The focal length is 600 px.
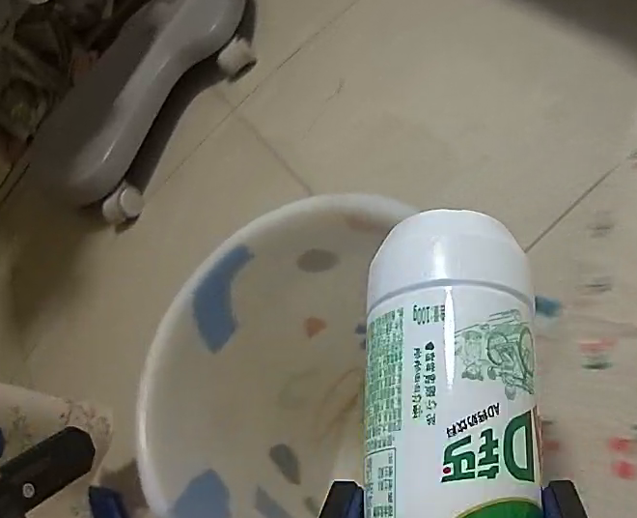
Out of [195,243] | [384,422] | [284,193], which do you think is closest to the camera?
[384,422]

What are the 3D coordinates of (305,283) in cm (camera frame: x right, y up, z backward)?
(-0.7, -1.4, -33.6)

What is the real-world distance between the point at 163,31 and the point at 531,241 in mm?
829

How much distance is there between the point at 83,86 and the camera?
3.898ft

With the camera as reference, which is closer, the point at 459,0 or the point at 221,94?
the point at 459,0

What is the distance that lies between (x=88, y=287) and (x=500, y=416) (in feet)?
3.280

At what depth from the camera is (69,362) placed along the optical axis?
3.058 feet

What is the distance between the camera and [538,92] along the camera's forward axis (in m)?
0.649

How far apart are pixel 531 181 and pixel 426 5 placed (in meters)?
0.403

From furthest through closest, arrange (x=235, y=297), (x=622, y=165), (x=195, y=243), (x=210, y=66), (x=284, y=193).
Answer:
(x=210, y=66)
(x=195, y=243)
(x=284, y=193)
(x=235, y=297)
(x=622, y=165)

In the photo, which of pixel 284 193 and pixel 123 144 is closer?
pixel 284 193

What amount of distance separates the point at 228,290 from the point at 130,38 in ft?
3.411

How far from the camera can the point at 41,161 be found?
3.730 feet

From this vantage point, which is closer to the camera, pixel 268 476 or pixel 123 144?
pixel 268 476

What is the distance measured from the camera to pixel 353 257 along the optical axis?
31.6cm

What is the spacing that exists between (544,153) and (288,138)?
0.384 metres

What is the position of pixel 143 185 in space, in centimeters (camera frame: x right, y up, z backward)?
(-31.7, 13.7, -103.7)

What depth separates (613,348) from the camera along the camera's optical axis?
0.574 feet

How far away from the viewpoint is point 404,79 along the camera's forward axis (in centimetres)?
78.2

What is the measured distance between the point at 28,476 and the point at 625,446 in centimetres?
19.9

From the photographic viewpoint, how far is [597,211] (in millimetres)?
210

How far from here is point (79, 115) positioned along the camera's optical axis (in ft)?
3.647

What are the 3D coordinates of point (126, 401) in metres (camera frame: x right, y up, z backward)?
(-0.277, -0.189, -0.799)
